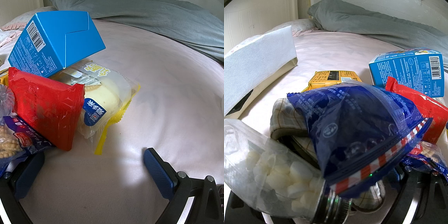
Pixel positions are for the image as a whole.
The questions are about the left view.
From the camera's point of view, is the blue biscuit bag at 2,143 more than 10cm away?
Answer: No
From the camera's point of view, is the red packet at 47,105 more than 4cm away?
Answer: Yes
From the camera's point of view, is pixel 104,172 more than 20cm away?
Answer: No
